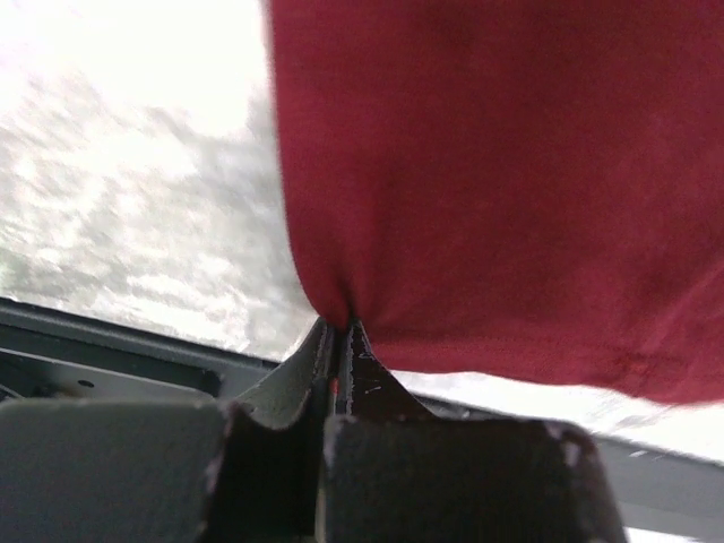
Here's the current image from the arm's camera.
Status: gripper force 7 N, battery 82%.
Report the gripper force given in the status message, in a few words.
7 N
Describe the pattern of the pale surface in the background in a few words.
mottled white and grey
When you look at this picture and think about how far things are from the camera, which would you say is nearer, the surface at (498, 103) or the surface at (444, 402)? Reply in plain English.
Of the surface at (498, 103) and the surface at (444, 402), the shallower in depth is the surface at (498, 103).
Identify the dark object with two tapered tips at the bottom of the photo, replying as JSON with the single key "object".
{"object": "gripper"}
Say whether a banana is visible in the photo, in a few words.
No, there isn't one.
